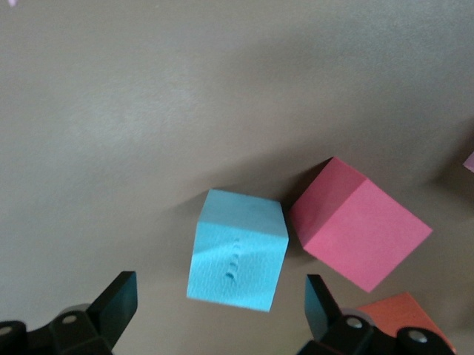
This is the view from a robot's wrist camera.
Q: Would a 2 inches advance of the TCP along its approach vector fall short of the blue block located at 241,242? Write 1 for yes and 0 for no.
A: 0
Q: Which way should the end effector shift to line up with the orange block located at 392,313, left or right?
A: Right.
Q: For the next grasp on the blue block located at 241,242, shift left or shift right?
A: Right.
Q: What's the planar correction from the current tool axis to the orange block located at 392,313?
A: 14.6 centimetres to the right / 6.4 centimetres down.
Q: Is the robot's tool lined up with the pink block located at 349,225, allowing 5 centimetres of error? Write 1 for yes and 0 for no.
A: 0
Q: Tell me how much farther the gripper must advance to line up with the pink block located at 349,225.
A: 2.0 centimetres.
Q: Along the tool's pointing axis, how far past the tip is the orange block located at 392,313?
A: 8.3 centimetres.
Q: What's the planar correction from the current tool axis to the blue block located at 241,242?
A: 1.1 centimetres to the right / 2.1 centimetres up.
